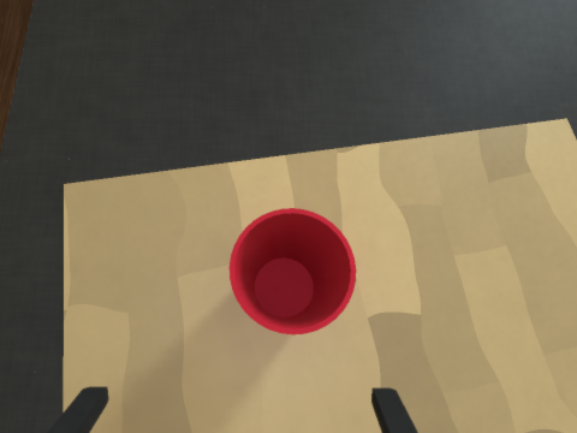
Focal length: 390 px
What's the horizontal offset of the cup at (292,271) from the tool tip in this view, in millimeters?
Roughly 23 millimeters to the right.
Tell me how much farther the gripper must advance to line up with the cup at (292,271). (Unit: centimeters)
I'd say 17.7 centimeters.
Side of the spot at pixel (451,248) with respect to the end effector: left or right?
Right, I think.
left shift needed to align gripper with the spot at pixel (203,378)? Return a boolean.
true
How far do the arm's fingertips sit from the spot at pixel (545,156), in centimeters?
Around 34.1 centimeters, I'd say.
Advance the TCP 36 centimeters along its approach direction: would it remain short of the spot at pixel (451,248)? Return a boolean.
false
